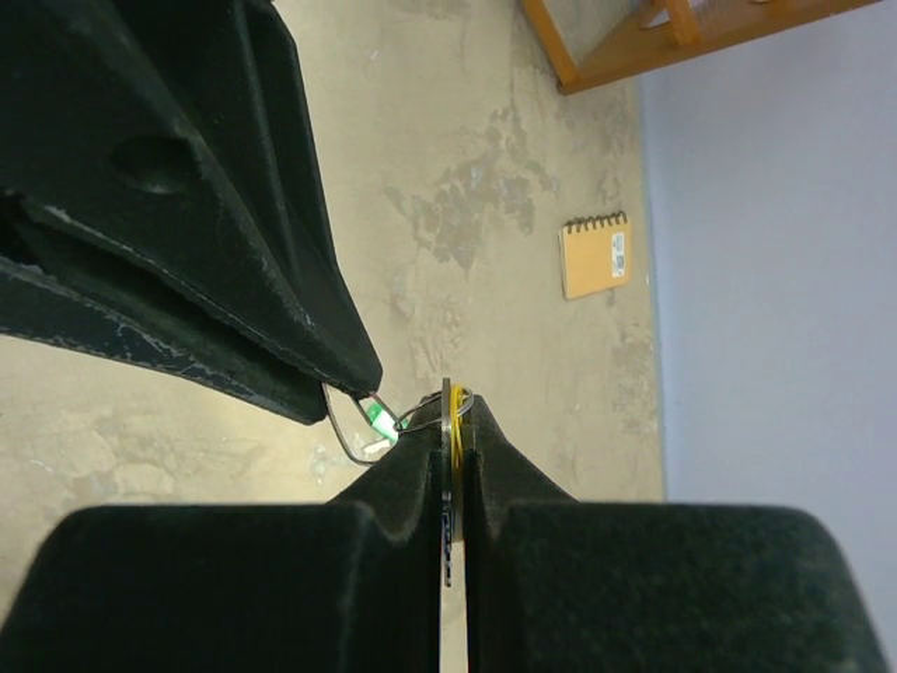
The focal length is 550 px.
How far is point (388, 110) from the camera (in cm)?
47.3
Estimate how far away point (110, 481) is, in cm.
40.2
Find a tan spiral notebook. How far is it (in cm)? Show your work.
Pixel: (596, 244)
Edges: (593, 218), (600, 290)
Size in pixels = √((600 - 593)² + (290 - 218)²) = 72 px
Actual size ≈ 8.3 cm
Depth = focal length × actual size / size in pixels = 550 × 8.3 / 72 = 63.4 cm
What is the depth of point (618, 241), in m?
0.637
